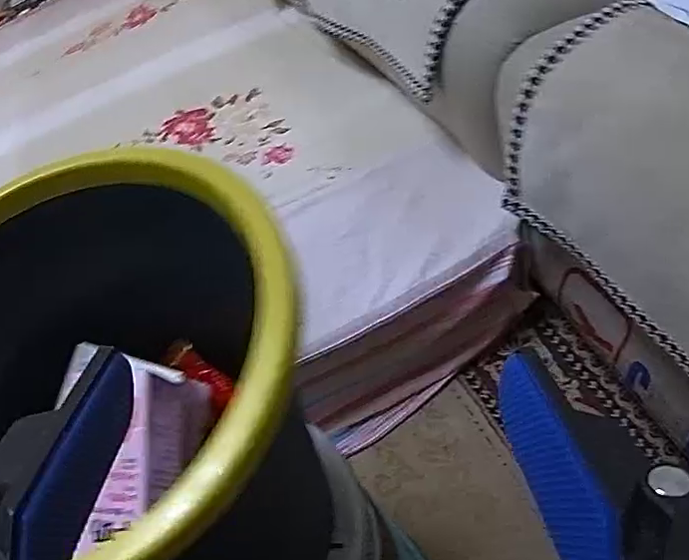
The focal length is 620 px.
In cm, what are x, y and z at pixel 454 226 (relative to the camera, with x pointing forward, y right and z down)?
(87.1, 15.8, -7.6)

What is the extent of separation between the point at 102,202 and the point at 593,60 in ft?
1.816

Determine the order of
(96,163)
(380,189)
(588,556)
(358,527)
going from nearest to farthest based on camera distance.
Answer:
(588,556) < (96,163) < (358,527) < (380,189)

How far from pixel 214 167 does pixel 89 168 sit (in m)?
0.080

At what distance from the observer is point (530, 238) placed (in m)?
0.854

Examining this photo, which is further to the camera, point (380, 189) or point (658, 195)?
point (380, 189)

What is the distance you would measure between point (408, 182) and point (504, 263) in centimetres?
20.4

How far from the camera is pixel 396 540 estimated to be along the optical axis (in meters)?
0.499

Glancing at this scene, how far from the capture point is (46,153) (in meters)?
1.249

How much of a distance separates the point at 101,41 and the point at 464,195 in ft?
4.152

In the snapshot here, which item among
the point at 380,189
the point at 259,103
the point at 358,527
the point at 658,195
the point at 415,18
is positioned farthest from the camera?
the point at 259,103

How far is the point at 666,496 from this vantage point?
7.2 centimetres

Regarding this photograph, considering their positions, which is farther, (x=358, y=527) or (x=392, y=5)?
(x=392, y=5)

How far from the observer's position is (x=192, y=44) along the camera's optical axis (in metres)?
1.444

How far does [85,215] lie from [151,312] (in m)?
0.078

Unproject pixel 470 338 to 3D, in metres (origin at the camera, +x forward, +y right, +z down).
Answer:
(0.914, 0.189, 0.091)

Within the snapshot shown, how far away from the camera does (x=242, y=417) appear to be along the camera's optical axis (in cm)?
19.4

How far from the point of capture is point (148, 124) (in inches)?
48.51

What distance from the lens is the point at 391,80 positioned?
1.136 m

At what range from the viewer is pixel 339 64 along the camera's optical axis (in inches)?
48.29

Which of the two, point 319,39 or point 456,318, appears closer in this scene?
point 456,318

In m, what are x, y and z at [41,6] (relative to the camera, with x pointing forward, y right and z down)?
(1.999, -1.179, -1.034)

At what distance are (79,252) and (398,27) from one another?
715mm
